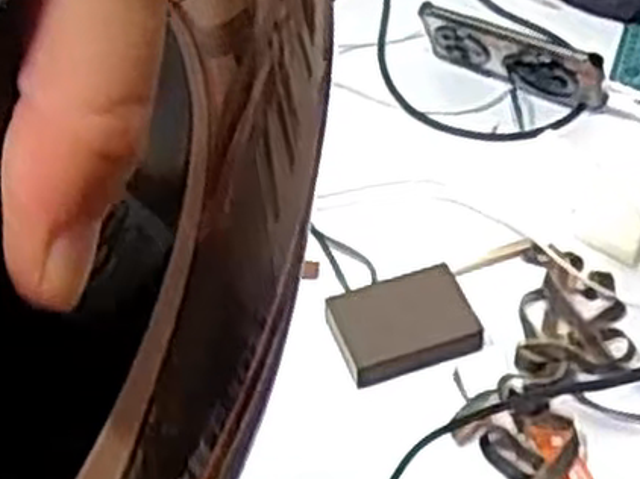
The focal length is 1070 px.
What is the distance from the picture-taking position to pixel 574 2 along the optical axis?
1.06m

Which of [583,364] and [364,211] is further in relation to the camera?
[364,211]

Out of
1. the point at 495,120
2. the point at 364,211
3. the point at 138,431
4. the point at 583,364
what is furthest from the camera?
the point at 495,120

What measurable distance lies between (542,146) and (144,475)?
2.550 ft

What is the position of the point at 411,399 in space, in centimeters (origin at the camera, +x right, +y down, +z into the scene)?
(6.4, 11.3, 76.2)

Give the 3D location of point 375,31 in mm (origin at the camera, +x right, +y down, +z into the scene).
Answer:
(53, -200, 1041)

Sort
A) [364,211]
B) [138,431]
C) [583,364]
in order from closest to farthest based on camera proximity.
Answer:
1. [138,431]
2. [583,364]
3. [364,211]

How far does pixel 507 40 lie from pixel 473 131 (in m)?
0.08

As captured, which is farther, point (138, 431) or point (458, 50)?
point (458, 50)

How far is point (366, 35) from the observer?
103.6cm

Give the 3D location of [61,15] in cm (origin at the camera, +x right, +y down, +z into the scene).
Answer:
(-3.6, -3.1, 14.6)

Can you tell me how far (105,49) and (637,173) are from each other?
2.629ft

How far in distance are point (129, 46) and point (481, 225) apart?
72.8 centimetres

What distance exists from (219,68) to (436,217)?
0.61 meters

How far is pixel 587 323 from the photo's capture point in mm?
788

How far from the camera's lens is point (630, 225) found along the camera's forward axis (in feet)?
2.78

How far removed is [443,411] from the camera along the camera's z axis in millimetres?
763

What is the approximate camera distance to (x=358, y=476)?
2.403 ft

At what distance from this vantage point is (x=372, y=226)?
0.85 metres

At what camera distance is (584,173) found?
89.5cm

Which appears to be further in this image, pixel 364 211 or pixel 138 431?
pixel 364 211

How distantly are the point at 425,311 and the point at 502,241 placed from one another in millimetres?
106

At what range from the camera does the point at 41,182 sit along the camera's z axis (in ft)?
0.49
